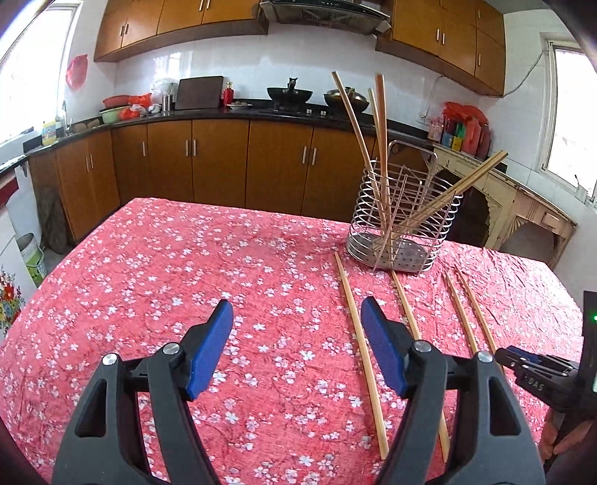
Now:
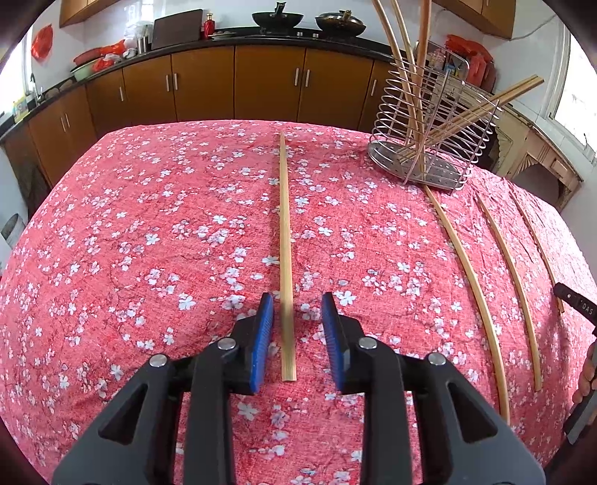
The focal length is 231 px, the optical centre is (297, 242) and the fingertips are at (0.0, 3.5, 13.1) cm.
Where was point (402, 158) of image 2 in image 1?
[378, 246]
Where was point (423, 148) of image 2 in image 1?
[389, 240]
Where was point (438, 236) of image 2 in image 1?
[394, 312]
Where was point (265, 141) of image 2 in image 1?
[265, 233]
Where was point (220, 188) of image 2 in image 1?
[228, 271]
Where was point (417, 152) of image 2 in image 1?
[382, 246]
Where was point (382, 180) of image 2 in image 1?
[354, 268]
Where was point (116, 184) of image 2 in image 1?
[146, 251]
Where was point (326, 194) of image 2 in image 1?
[306, 281]
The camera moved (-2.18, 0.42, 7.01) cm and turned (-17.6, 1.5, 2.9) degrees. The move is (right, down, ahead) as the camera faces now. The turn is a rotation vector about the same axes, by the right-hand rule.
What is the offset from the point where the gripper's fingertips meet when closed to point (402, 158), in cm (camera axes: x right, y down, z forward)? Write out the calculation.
Match in image 1: (378, 246)
Lens distortion: too large to triangulate
Estimated depth ≈ 23.1 cm
Right of the camera ≈ 11.9 cm
Down from the camera ≈ -9.5 cm
From the fingertips = (right, down, depth) − fingertips = (11.9, -9.5, 23.1) − (0.0, 3.5, 13.1) = (11.9, -13.0, 10.0) cm
Between the fingers? no
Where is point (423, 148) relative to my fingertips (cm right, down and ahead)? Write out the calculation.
Match in image 1: (389, 240)
Lens distortion: too large to triangulate
Estimated depth ≈ 20.3 cm
Right of the camera ≈ 13.3 cm
Down from the camera ≈ -9.9 cm
From the fingertips = (right, down, depth) − fingertips = (13.3, -9.9, 20.3) − (0.0, 3.5, 13.1) = (13.3, -13.4, 7.2) cm
Between the fingers? no
